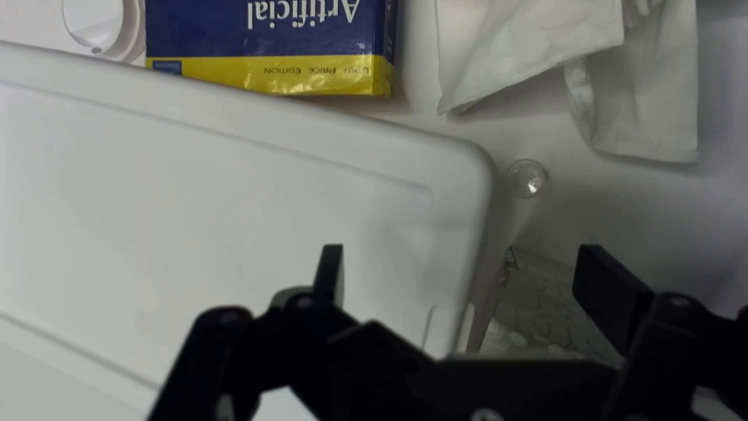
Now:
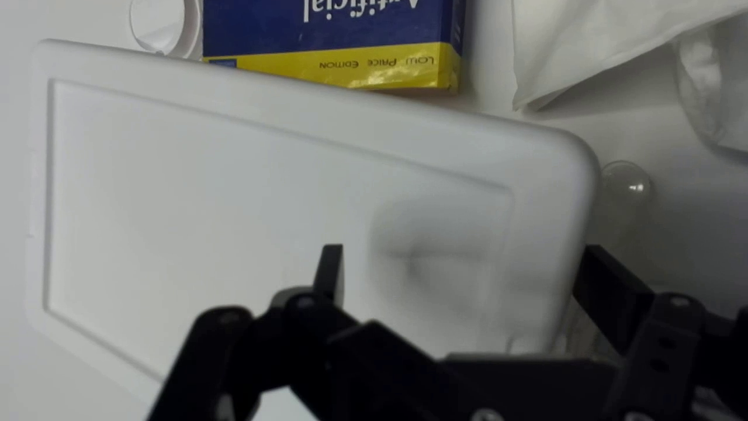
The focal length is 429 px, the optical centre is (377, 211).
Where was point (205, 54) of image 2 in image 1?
[149, 54]
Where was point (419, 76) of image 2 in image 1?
[356, 84]
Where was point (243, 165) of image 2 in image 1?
[198, 167]
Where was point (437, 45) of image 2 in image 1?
[371, 57]
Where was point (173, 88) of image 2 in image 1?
[125, 94]
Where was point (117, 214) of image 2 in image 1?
[68, 212]
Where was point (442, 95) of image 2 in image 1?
[377, 99]
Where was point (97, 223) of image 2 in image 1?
[46, 222]
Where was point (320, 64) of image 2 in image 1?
[265, 69]
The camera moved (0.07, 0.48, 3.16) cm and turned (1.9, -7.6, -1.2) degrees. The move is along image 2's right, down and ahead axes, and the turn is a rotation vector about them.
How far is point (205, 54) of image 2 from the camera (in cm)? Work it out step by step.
In image 1: (149, 54)
Lens distortion: small
Without the rotation = (149, 54) rotated by (-1.9, 7.6, 1.2) degrees = (222, 75)
Parallax in y = 75 - 54 = 21 px
Pixels from centre = 75 - 211 = -136 px
Depth = (focal length · move down - pixels from centre · move ahead) / parallax = (429 · 0.48 - (-136) · 3.16) / 21 = (205.92 - (-429.76)) / 21 = 635.68 / 21 = 30.3 cm
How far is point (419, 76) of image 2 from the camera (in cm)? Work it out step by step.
In image 1: (356, 84)
Lens distortion: small
Without the rotation = (356, 84) rotated by (-1.9, 7.6, 1.2) degrees = (415, 99)
Parallax in y = 99 - 76 = 23 px
Pixels from centre = 99 - 211 = -112 px
Depth = (focal length · move down - pixels from centre · move ahead) / parallax = (429 · 0.48 - (-112) · 3.16) / 23 = (205.92 - (-353.92)) / 23 = 559.84 / 23 = 24.3 cm
